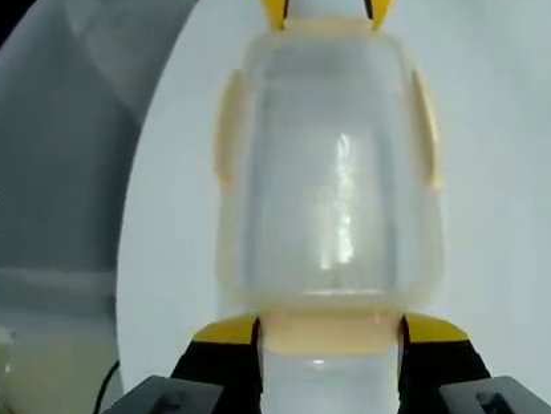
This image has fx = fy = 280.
> So how far away from us is the spot at [214, 129] in this picture?
9.4 inches.
> How far do you reckon the spot at [214, 129] is from the spot at [105, 220]?
5.8 inches.
> i need the depth for the spot at [105, 220]
9.8 inches.
> The spot at [315, 222] — depth?
7.5 inches.
> how far is it the spot at [391, 7] to the spot at [465, 214]
10.5 inches.
> What's the 3D distance the spot at [530, 312] to the spot at [550, 122]?
8.6 inches.
